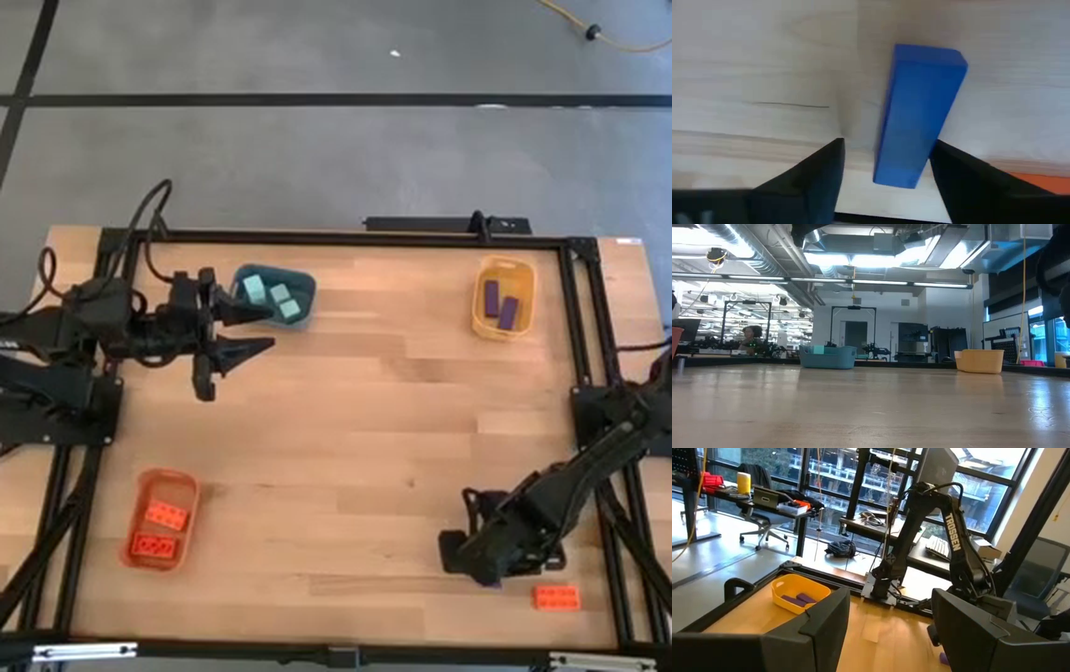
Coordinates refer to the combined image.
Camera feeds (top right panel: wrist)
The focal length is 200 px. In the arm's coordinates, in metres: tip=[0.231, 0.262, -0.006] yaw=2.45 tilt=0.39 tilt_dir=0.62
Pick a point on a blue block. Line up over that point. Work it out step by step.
Blue block: at (919, 115)
Going straight down, the gripper lands at: (889, 144)
Offset right in the image ≈ 0.009 m
Offset up in the image ≈ 0.037 m
Image right, in the arm's axes = (cos(yaw), sin(yaw)) = (cos(2.45), sin(2.45)) = (-0.770, 0.638)
Image up, in the arm's axes = (-sin(yaw), cos(yaw)) = (-0.638, -0.770)
Move = offset right × image right + offset up × image up = 0.009 × (-0.770, 0.638) + 0.037 × (-0.638, -0.770) = (-0.031, -0.023) m
Goal = tip + move = (0.231, 0.262) + (-0.031, -0.023) = (0.200, 0.239) m
Distance to move = √((-0.031)² + (-0.023)²) = 0.039 m
Lined up already (within 0.02 m)? 0.039 ≥ 0.02, so no
